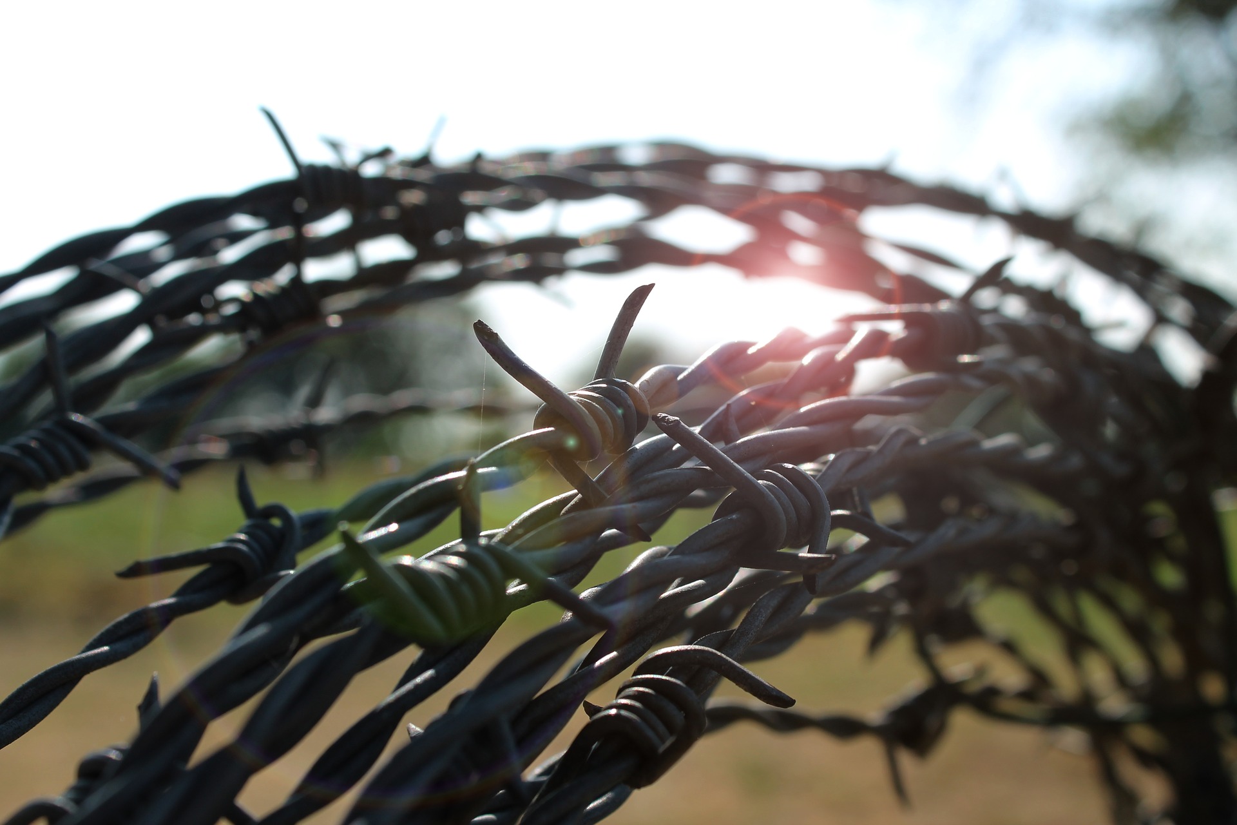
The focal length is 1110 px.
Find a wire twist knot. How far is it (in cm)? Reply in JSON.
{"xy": [243, 550], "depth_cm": 16.1}
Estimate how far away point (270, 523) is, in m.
0.170
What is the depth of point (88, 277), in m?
0.217
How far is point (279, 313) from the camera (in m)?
0.228
